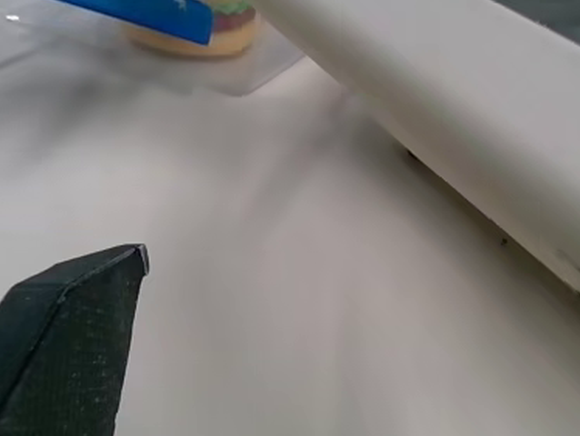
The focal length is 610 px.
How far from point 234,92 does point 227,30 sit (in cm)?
3.4

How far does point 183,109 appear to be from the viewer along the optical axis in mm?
334

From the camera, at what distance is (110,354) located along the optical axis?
0.086 meters

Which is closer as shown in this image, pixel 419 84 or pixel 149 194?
pixel 419 84

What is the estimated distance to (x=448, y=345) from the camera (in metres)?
0.211

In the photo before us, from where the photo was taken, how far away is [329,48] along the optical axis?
14.5cm

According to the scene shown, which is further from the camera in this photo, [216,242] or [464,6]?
[216,242]

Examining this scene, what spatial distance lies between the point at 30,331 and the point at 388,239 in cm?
20.3

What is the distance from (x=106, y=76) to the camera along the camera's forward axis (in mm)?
350

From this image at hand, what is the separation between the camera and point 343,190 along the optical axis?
0.951 ft

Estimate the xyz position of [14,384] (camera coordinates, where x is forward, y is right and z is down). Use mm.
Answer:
(62, -27, 17)

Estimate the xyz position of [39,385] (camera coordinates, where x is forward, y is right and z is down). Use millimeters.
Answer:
(66, -26, 18)

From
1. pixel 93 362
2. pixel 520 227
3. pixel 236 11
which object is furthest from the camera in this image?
pixel 236 11

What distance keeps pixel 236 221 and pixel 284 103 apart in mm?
113

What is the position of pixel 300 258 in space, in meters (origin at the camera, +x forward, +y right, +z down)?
(0.247, 0.004, 0.016)

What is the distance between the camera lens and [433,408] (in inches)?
7.39

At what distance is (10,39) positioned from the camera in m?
0.371

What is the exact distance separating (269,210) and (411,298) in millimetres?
79

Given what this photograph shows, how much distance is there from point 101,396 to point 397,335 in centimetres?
14.7

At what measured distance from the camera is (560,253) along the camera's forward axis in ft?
0.315

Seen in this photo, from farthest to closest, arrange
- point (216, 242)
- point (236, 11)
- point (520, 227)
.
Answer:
point (236, 11)
point (216, 242)
point (520, 227)

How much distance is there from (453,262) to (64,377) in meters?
0.199
